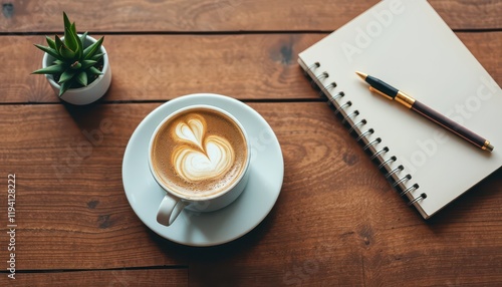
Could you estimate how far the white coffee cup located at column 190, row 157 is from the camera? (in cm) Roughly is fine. 71 centimetres
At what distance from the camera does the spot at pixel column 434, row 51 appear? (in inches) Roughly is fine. 31 inches
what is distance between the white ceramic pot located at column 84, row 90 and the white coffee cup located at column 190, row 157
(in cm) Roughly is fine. 13 centimetres
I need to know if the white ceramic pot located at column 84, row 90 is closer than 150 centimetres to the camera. yes
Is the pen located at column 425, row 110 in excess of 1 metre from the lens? no
